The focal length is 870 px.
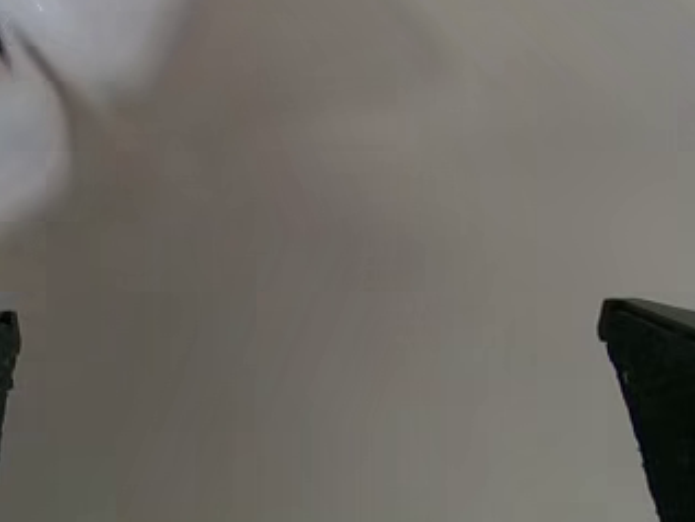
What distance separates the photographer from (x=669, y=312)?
0.317 feet

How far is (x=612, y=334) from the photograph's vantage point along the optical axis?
0.343 feet

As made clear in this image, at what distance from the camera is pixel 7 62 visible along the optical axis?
0.201 m

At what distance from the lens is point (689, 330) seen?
0.289 feet
